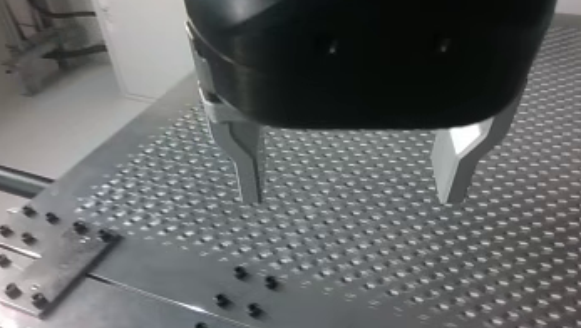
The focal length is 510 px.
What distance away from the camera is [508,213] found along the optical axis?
476mm

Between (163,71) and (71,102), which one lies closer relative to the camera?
(163,71)

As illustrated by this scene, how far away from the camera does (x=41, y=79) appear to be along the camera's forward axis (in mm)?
2195

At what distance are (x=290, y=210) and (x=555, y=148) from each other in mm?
301

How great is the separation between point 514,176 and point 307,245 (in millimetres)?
230

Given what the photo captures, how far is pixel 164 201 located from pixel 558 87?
20.12 inches

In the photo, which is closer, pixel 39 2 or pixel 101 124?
pixel 101 124

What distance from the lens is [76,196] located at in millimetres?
545

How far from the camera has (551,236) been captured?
0.449 m

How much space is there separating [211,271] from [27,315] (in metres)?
0.150

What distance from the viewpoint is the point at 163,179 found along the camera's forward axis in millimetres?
561

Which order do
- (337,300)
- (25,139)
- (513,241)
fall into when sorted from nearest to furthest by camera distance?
(337,300), (513,241), (25,139)

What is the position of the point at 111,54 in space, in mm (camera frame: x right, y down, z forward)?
(-692, -424, 2017)

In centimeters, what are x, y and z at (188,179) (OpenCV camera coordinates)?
(-11.1, 1.7, 55.8)

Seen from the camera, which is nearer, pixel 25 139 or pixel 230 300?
pixel 230 300

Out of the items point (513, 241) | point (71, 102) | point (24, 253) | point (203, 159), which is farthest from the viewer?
point (71, 102)

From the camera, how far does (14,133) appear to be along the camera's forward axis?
6.416ft

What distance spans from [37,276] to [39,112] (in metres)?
1.811

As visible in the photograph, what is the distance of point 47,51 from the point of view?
2.197m

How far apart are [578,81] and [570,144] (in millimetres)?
157

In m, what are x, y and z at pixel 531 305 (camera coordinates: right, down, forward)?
(0.191, 0.112, 0.395)

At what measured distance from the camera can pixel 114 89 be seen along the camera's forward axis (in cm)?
217.7

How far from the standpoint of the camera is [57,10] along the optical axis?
2.222 m
